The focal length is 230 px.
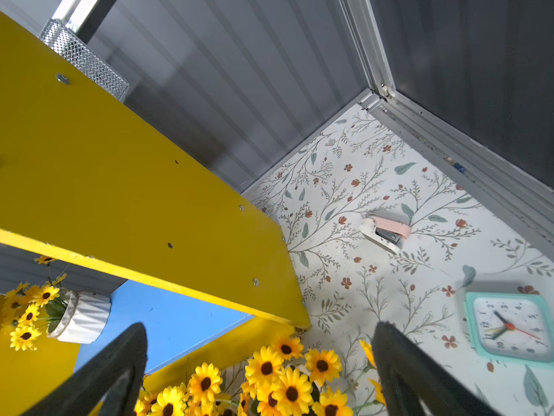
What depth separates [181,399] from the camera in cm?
25.6

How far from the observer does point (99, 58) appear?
36.2 cm

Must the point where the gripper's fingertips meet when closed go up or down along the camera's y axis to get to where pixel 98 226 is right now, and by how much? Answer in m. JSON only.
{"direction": "up", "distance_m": 0.036}

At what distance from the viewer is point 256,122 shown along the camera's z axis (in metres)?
0.56

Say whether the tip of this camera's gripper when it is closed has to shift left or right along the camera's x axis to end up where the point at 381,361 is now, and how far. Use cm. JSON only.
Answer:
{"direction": "right", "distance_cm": 4.6}

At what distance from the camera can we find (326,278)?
0.41 metres

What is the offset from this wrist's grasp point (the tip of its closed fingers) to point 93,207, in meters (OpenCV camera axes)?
(-0.139, -0.050, 0.077)

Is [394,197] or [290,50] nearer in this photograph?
[394,197]

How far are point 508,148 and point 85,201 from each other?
20.18 inches

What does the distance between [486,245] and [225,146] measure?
511 mm

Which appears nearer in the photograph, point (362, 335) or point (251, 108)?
point (362, 335)

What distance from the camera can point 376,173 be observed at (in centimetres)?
44.0

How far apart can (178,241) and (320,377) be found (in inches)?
7.45

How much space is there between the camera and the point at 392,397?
0.292ft

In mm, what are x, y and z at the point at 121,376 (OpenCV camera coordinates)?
(-47, 47, 68)

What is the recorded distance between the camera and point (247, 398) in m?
0.26

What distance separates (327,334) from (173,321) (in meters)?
0.24

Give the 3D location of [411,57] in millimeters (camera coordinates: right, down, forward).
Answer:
(235, -248, 419)

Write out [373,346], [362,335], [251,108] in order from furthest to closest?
1. [251,108]
2. [362,335]
3. [373,346]

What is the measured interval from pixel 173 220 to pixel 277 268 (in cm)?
20.7

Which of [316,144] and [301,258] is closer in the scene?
[301,258]

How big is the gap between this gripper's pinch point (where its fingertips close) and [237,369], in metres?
0.41

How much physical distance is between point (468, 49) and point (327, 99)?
300mm

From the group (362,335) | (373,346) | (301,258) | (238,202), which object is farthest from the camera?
(301,258)

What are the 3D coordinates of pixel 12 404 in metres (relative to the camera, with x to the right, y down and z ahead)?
(-0.475, 0.328, 0.396)

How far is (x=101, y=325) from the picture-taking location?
0.48m

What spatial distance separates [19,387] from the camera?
411 millimetres
